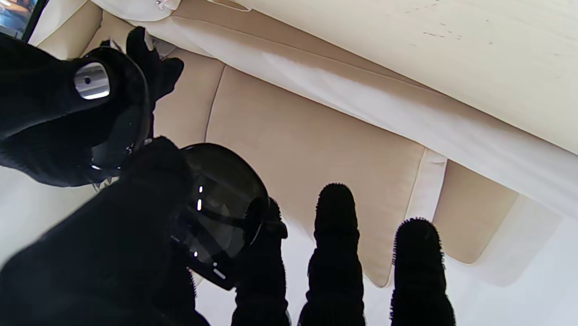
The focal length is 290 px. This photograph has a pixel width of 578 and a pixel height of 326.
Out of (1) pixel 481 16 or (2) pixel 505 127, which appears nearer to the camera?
(1) pixel 481 16

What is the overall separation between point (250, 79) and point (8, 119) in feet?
1.437

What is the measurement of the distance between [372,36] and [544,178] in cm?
28.5

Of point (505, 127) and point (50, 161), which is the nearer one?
point (50, 161)

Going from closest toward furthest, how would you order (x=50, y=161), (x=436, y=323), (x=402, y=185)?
(x=436, y=323)
(x=50, y=161)
(x=402, y=185)

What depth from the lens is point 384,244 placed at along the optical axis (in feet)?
1.449

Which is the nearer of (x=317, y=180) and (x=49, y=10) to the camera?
(x=317, y=180)

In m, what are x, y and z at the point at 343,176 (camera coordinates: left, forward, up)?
(-0.087, 0.474, -0.023)

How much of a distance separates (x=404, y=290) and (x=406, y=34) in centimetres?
32.1

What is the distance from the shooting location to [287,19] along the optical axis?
50.4 centimetres

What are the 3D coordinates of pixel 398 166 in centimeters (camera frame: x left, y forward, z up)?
(-16.3, 44.3, -0.6)

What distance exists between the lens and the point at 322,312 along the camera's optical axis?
0.098 meters

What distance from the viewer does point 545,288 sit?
0.380 metres

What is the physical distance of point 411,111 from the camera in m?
0.435

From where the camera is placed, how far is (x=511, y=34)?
25.1cm

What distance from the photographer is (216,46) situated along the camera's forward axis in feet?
1.881

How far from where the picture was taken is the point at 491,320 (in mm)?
396

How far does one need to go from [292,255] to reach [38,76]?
0.448m

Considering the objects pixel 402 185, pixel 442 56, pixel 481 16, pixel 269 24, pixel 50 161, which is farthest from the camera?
pixel 269 24

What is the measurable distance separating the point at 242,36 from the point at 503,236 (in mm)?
526

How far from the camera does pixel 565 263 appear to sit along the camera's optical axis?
1.236 ft

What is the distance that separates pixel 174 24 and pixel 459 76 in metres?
0.570

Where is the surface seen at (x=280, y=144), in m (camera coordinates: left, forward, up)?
(0.016, 0.517, 0.032)
